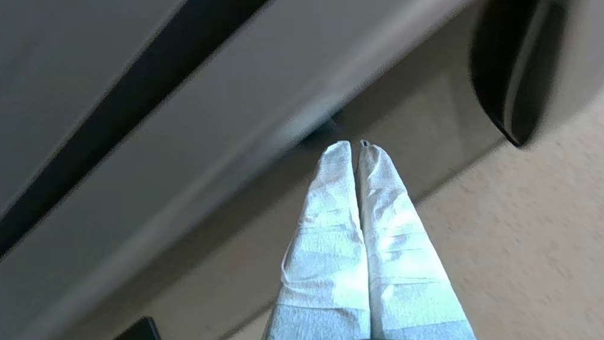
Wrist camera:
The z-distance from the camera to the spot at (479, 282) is 32.0 centimeters.
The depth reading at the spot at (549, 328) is 29.7 centimeters.
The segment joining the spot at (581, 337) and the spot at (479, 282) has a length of 8.2 centimeters.
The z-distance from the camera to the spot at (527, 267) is 30.8 centimeters.
